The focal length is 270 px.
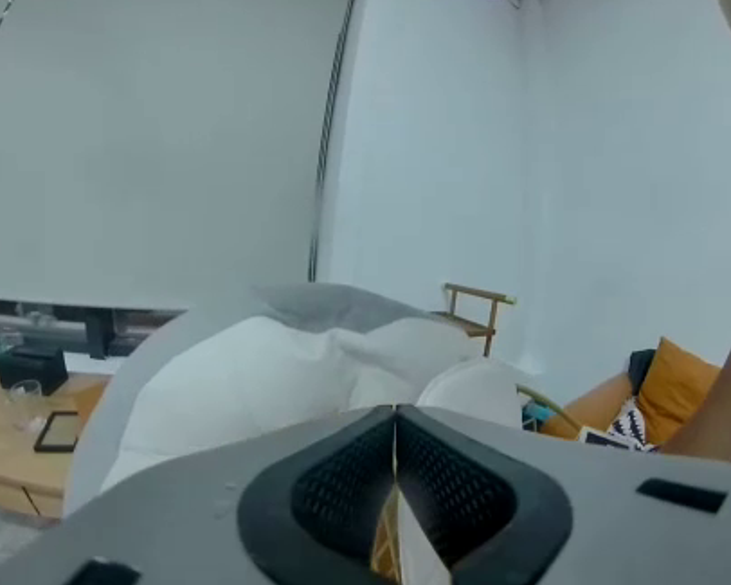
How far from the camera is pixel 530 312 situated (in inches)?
52.13

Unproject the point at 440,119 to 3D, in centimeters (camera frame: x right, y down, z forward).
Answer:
(31.2, -74.1, 99.7)

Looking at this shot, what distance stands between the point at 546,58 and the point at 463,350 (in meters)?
1.715

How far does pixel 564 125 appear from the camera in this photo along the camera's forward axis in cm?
101.5

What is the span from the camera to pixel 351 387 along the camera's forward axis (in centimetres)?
40.5

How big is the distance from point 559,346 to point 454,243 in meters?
0.770

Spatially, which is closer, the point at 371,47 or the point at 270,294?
the point at 270,294

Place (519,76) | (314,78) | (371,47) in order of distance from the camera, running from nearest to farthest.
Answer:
(371,47), (314,78), (519,76)

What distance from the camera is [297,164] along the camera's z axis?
1.026m

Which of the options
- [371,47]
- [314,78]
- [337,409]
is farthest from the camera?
[314,78]

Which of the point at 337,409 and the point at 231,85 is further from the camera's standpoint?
the point at 231,85

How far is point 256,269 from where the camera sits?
106.3cm

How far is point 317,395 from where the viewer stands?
37.4 cm

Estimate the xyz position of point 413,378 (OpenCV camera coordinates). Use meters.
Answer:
(0.074, 0.139, 0.422)

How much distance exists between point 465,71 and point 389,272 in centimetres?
103.5

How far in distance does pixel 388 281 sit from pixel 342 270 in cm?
19.5

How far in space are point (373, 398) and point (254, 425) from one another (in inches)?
6.93

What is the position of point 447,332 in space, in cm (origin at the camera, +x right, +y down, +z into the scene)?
(14.5, 7.2, 46.8)

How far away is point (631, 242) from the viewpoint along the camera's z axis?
0.832 m

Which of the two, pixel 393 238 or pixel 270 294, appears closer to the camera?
pixel 270 294

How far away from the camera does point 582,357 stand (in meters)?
1.069

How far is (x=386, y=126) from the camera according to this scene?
3.037 ft

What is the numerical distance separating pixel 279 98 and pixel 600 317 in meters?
1.702
